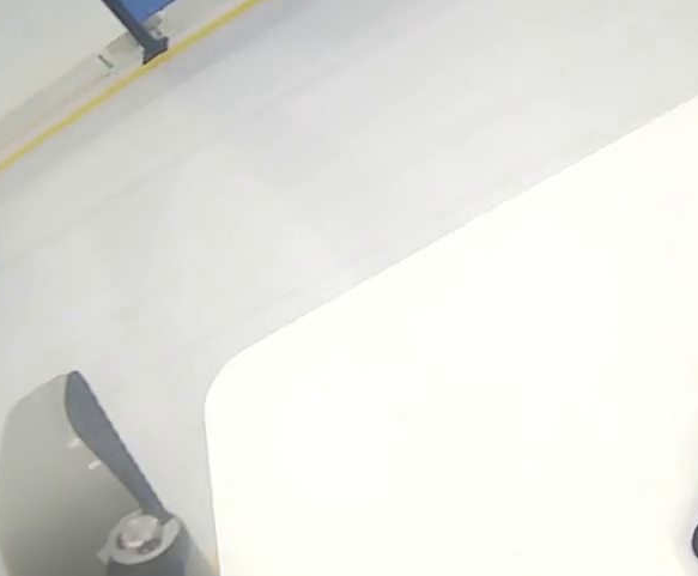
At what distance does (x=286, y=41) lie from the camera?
239.6 cm

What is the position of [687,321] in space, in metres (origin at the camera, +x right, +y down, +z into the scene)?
(0.229, 0.019, 0.358)

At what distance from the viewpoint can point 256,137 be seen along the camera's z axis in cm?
208.4

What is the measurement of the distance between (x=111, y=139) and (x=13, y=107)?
727 mm

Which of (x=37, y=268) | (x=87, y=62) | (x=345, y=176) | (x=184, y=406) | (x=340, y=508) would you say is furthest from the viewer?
(x=87, y=62)

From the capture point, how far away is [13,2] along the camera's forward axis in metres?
2.73

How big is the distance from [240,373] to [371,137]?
4.438 ft

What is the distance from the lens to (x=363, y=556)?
0.38 meters

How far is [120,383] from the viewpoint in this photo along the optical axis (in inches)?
65.57

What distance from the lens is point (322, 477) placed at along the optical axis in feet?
1.44

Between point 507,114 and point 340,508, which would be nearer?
point 340,508

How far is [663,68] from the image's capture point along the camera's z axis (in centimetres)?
139.4

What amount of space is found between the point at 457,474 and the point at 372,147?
146.5 centimetres

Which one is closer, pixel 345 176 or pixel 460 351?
pixel 460 351

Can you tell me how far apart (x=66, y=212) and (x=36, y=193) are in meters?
0.34

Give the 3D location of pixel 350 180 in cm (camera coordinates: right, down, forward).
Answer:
(0.8, -30.1, 171.5)

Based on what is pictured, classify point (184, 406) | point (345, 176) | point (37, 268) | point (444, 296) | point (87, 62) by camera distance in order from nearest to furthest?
point (444, 296) < point (184, 406) < point (345, 176) < point (37, 268) < point (87, 62)

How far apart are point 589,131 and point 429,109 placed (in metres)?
0.50

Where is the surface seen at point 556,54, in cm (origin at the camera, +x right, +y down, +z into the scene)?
(57.0, -64.9, 161.5)

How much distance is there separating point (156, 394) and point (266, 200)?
0.65 m

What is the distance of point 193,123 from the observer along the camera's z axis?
2358 mm

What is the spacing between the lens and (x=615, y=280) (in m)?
0.40

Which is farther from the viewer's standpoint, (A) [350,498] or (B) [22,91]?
(B) [22,91]
